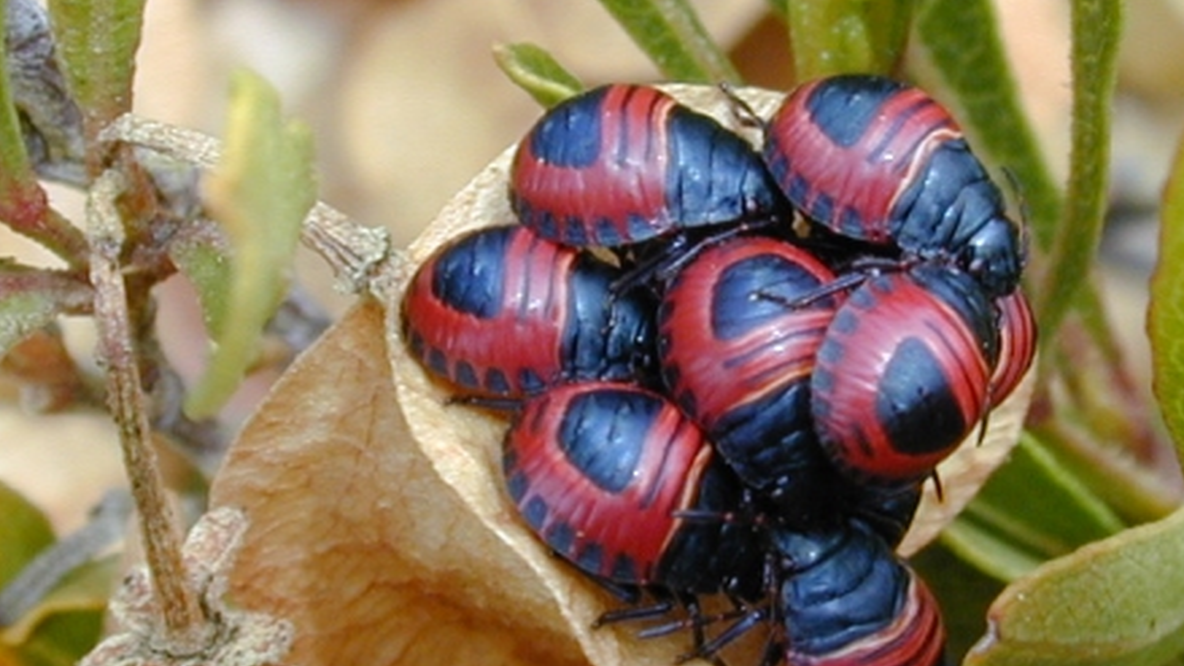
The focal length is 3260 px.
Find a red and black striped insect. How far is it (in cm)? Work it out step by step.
Position in the image: (635, 171)
Opposite edges: (511, 165), (778, 190)
Size in the image = √((778 - 511)² + (190 - 165)²) = 268 px
Real size ≈ 1.1 cm
Depth = focal length × real size / size in the image = 3260 × 1.1 / 268 = 13.4 cm
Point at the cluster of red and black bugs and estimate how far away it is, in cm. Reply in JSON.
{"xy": [743, 373], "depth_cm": 12.9}
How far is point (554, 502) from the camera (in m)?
0.13
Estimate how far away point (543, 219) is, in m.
0.13
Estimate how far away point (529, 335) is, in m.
0.13
